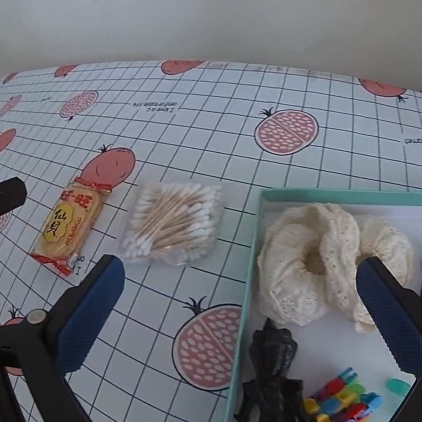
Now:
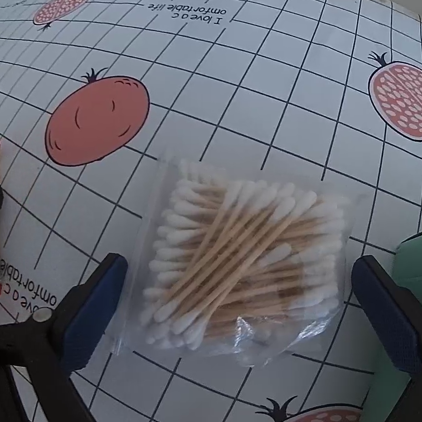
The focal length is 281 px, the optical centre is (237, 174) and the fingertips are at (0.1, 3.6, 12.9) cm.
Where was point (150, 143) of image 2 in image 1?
[135, 179]
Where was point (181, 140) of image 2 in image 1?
[149, 175]
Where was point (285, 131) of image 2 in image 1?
[201, 164]
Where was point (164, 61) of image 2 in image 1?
[142, 137]
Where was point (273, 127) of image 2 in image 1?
[195, 163]
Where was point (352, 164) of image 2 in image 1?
[237, 174]
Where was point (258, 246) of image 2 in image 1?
[173, 207]
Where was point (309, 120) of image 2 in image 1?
[215, 157]
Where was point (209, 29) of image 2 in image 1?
[166, 116]
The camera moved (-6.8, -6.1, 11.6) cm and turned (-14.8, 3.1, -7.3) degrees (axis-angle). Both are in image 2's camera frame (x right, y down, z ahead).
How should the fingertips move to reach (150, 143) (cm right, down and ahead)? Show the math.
Same point in image 1: (135, 179)
Lens distortion: small
Without the rotation = (135, 179) rotated by (14.8, -3.1, 7.3) degrees = (118, 89)
Shift in y = 89 - 143 = -54 px
Pixels from centre = 89 - 174 = -85 px
Depth = (focal length * move down - pixels from centre * move ahead) / shift = (281 * (-6.1) - (-85) * 11.6) / (-54) = (-1714.1 - (-986)) / (-54) = -728.1 / (-54) = 13.5 cm
Right of the camera: about -4.3 cm
Down from the camera: about -1.5 cm
Offset = (right, down, depth) - fingertips = (-4.3, -1.5, 13.5) - (0.1, 3.6, 12.9) = (-4.4, -5.1, 0.6) cm
Between the fingers? no
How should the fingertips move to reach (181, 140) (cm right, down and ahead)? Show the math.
Same point in image 1: (149, 175)
Lens distortion: small
Without the rotation = (149, 175) rotated by (14.8, -3.1, 7.3) degrees = (134, 87)
Shift in y = 87 - 140 = -53 px
Pixels from centre = 87 - 174 = -87 px
Depth = (focal length * move down - pixels from centre * move ahead) / shift = (281 * (-6.1) - (-87) * 11.6) / (-53) = (-1714.1 - (-1009.2)) / (-53) = -704.9 / (-53) = 13.3 cm
Right of the camera = (x - centre x) * depth / focal length = (181 - 237) * 13.3 / 281 = -2.7 cm
Down from the camera = (y - centre y) * depth / focal length = (140 - 174) * 13.3 / 281 = -1.6 cm
Offset = (right, down, depth) - fingertips = (-2.7, -1.6, 13.3) - (0.1, 3.6, 12.9) = (-2.8, -5.2, 0.4) cm
Between the fingers? no
